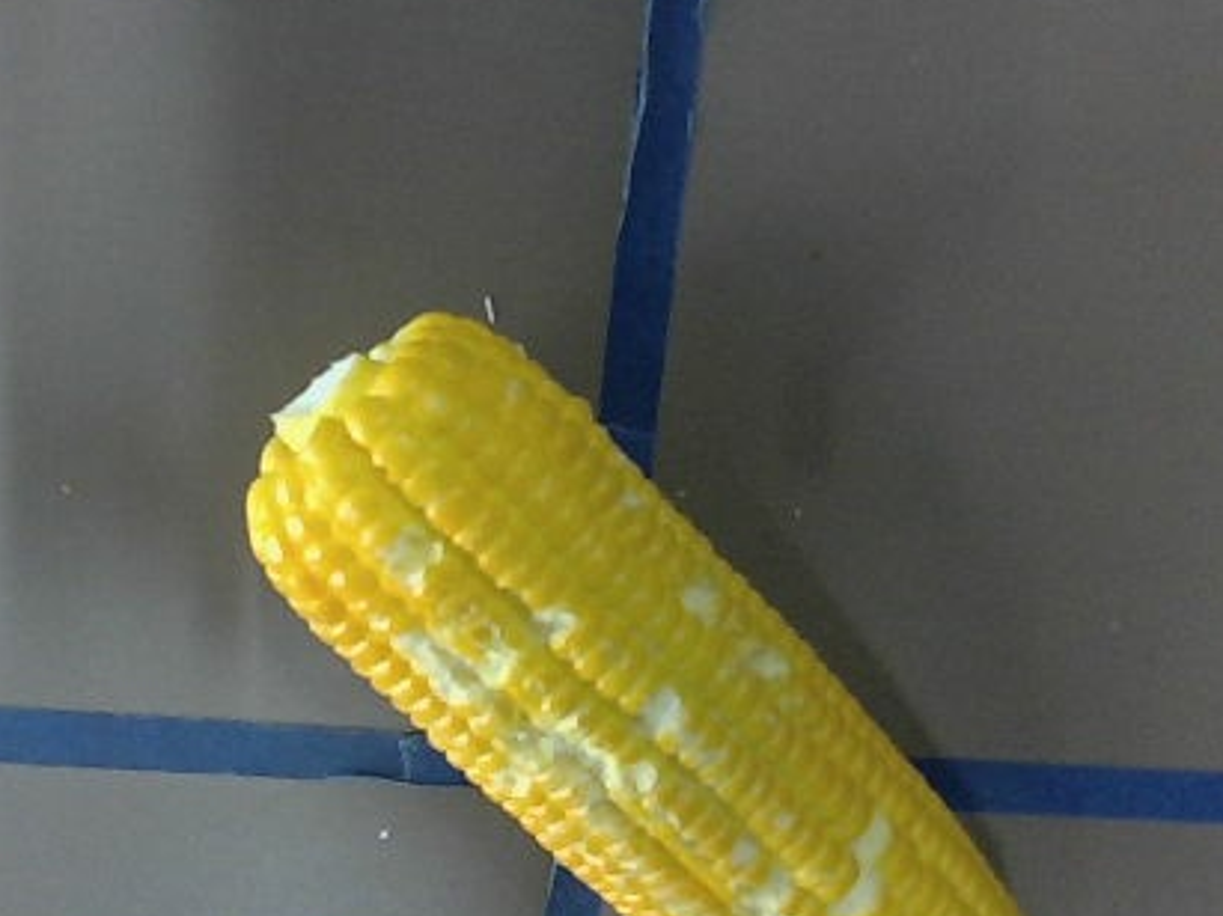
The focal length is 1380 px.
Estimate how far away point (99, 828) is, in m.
0.237
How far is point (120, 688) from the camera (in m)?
0.233
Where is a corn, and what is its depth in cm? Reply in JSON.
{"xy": [450, 521], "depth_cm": 17.8}
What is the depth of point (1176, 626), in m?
0.243
